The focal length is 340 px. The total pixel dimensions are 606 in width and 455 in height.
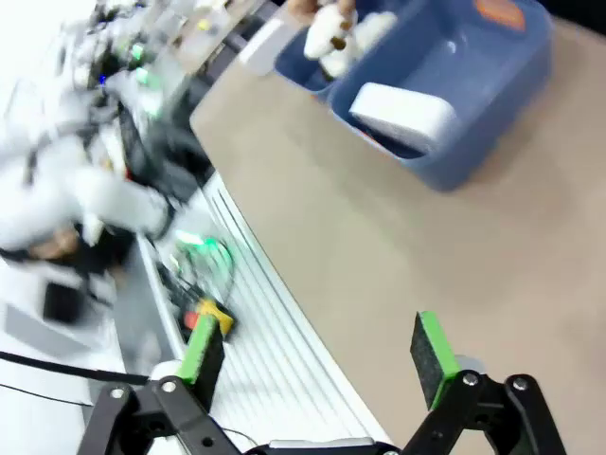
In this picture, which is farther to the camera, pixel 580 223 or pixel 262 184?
pixel 262 184

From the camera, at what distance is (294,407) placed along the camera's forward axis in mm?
607

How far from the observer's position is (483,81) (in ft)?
1.290

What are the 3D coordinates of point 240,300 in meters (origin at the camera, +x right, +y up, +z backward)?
(-0.149, -0.158, -0.797)

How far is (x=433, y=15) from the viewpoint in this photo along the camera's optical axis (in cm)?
40.6

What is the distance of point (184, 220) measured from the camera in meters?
0.923

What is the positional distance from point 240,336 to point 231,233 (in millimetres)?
277

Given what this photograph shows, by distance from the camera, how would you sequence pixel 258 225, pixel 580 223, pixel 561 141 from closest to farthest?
pixel 580 223, pixel 561 141, pixel 258 225

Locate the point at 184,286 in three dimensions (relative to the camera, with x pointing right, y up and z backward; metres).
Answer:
(-0.341, -0.150, -0.936)

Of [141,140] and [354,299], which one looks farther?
[141,140]

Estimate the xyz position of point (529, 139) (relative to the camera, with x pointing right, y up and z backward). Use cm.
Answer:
(26.8, 11.1, -33.6)

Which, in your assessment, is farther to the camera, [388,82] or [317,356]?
[317,356]

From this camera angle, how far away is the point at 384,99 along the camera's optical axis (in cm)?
38.9

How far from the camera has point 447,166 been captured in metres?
0.331

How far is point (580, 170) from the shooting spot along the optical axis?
0.942 ft

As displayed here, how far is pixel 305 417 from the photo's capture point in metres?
0.584

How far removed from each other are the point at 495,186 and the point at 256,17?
1604 mm

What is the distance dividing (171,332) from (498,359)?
794 mm

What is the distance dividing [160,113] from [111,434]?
196.0cm

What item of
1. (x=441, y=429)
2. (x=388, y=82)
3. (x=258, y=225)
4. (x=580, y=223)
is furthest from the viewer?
(x=258, y=225)

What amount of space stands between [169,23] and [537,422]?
3904 millimetres

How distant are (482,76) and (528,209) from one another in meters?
0.206

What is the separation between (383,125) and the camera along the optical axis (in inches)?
15.59
